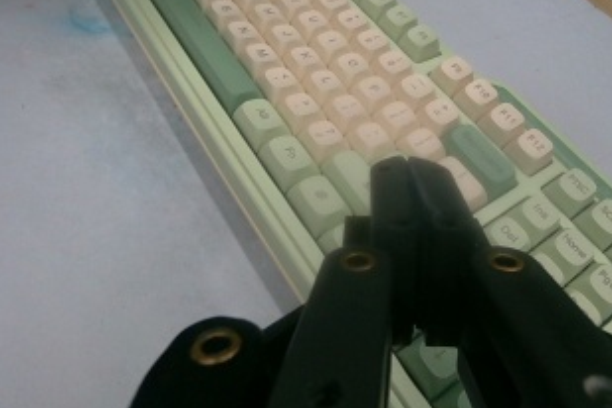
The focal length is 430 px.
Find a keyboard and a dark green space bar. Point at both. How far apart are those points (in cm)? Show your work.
Keyboard: pixel (317, 82), depth ~ 20.3 cm
Dark green space bar: pixel (224, 74), depth ~ 19.4 cm
Gap in the image plane ~ 4.1 cm
Depth gap = 20.3 - 19.4 = 0.9 cm
Straight-line distance = sqrt(gap in the image plane**2 + depth gap**2) = sqrt(4.1**2 + 0.9**2) = 4.2 cm
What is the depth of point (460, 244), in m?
0.081
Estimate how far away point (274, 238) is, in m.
0.166
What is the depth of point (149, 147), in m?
0.194
